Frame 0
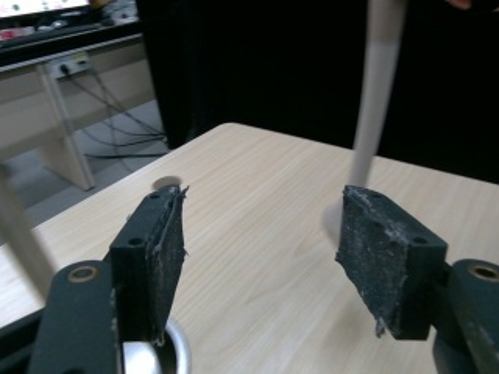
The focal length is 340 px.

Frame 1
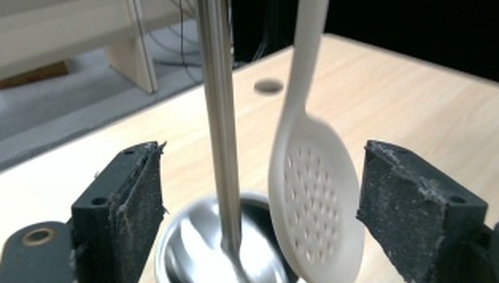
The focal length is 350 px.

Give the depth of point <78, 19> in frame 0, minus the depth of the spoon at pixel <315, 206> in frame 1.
1.43 metres
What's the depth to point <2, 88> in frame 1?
1.95 metres
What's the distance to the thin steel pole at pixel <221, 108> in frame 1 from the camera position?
0.22 metres
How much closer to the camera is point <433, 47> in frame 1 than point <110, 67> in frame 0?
0.45 metres
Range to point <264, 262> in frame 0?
0.39 metres
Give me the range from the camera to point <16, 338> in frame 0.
0.06 metres
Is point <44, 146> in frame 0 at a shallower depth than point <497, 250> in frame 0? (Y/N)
N
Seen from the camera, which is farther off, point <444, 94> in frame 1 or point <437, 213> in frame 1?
point <444, 94> in frame 1
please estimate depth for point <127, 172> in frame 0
1.72 metres
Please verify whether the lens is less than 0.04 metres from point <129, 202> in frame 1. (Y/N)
N
